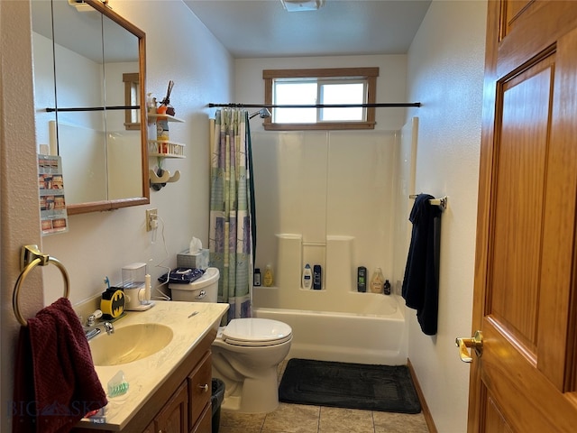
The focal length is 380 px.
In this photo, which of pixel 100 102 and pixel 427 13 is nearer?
pixel 100 102

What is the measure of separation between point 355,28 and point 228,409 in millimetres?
2801

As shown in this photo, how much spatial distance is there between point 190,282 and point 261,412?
96 centimetres

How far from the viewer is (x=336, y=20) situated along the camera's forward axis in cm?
266

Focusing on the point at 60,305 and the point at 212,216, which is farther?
the point at 212,216

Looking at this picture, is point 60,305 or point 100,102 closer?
point 60,305

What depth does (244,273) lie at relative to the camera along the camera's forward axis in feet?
9.41

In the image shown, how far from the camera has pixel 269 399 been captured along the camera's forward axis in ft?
7.77

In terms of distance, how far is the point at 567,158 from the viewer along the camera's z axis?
2.13ft

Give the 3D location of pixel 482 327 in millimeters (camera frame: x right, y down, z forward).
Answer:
(539, 309, 1043)

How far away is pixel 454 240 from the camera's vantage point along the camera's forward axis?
1825 mm

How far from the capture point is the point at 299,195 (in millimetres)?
3547

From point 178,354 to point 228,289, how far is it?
1.60 m

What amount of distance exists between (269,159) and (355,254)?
1.21 metres

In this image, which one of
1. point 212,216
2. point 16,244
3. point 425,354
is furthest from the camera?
point 212,216

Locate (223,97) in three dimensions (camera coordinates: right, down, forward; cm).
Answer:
(-56, -102, 323)

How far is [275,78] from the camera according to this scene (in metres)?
3.55

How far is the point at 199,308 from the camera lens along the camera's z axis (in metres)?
1.70

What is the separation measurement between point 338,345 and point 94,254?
2.06 m

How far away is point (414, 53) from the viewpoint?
2996 millimetres

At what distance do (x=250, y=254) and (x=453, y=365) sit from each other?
1.62 meters

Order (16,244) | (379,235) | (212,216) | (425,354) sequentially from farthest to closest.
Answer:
(379,235)
(212,216)
(425,354)
(16,244)

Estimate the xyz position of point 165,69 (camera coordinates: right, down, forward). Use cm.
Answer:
(-71, -85, 216)
